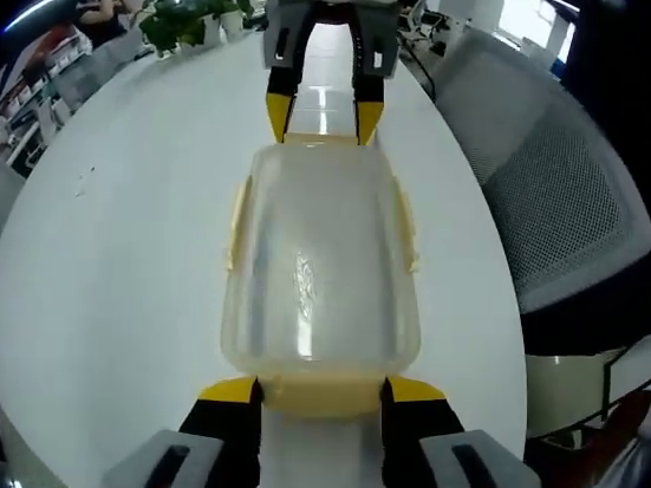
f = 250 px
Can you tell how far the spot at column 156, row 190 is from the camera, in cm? Estimated at 25.1 cm.
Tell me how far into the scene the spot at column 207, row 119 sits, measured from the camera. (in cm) It's 31.9 cm away.
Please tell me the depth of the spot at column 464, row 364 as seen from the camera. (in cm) Around 16.3 cm.
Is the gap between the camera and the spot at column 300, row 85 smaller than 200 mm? No
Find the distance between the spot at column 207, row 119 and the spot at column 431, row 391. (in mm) They're about 413 mm apart.
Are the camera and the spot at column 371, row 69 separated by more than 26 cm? No
